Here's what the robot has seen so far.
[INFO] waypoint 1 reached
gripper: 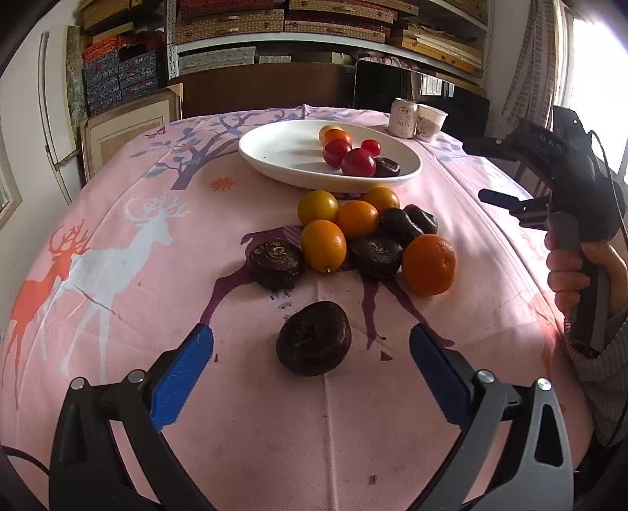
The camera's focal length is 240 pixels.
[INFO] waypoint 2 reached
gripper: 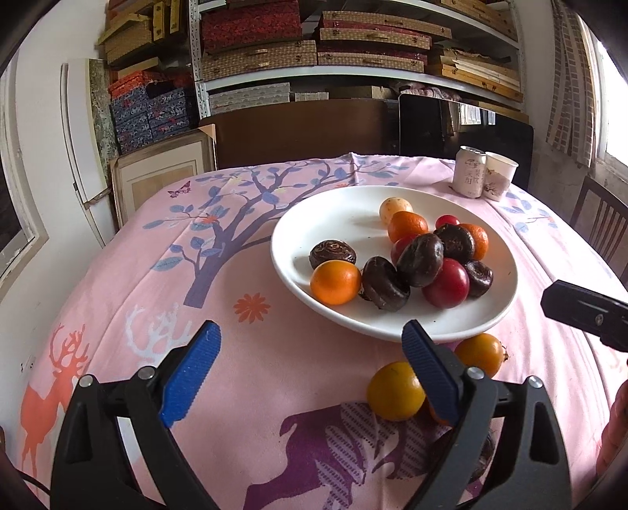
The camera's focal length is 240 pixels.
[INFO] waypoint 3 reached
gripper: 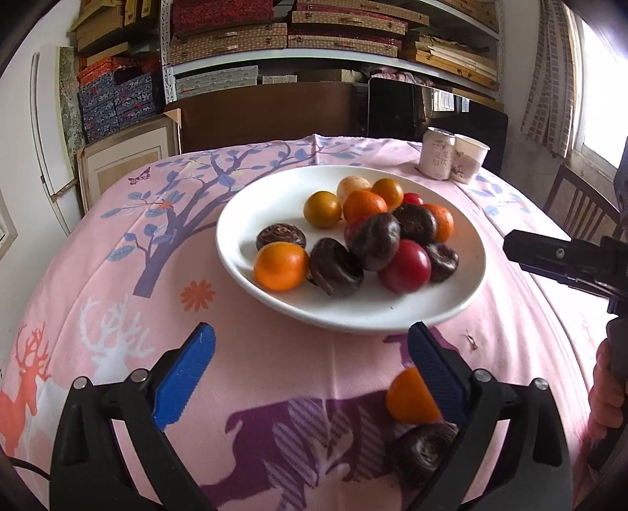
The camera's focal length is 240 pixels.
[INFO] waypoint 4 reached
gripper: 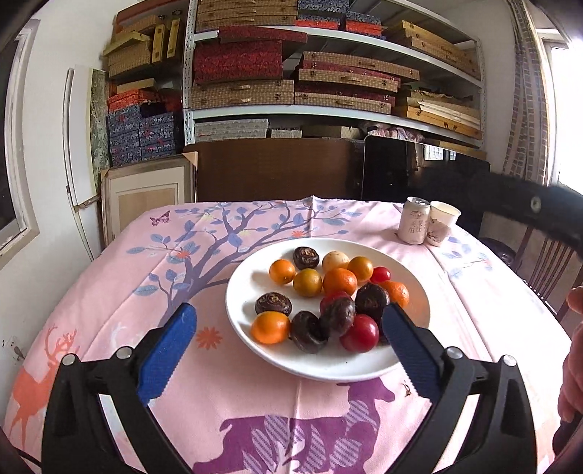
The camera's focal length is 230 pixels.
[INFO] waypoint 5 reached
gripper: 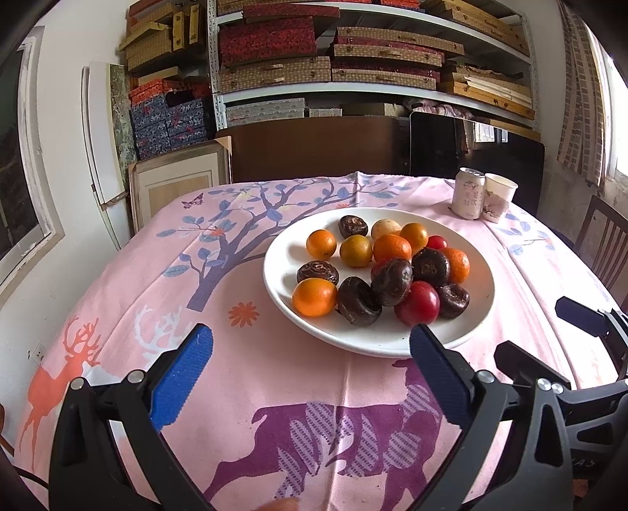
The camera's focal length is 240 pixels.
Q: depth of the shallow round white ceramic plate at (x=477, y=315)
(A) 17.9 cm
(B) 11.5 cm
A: A
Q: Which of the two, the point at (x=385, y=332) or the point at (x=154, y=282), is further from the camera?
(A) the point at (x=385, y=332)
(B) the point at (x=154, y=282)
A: B
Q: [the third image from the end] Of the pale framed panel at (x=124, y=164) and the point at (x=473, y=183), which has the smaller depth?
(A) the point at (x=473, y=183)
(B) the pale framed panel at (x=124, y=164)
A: A
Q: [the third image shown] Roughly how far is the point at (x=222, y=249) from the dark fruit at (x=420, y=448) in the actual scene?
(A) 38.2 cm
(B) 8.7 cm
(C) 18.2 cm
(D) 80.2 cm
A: C
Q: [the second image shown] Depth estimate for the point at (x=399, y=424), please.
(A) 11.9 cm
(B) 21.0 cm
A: A
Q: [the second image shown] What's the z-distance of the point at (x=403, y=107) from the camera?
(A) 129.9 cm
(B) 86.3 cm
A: B
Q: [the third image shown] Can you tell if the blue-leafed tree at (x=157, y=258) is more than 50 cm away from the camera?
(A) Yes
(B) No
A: B
